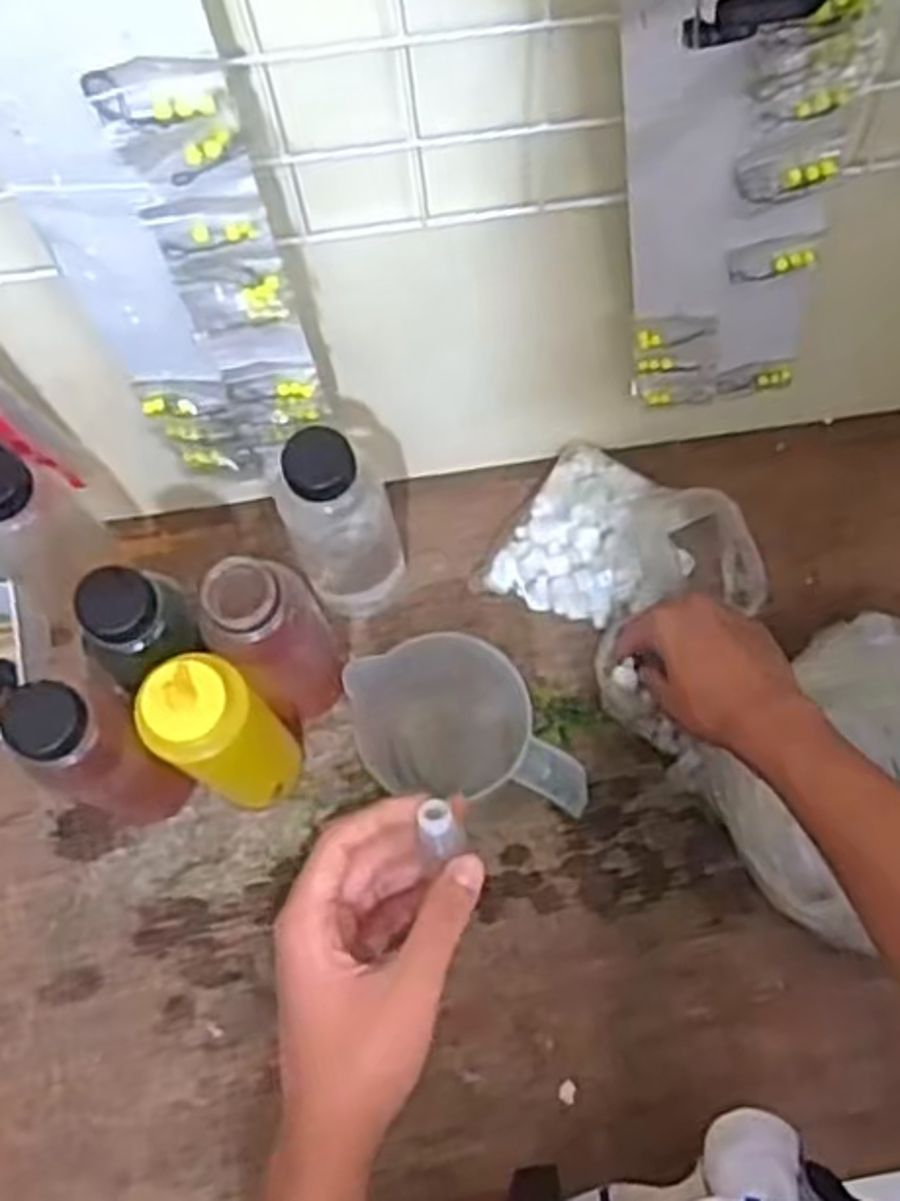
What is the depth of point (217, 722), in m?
0.65
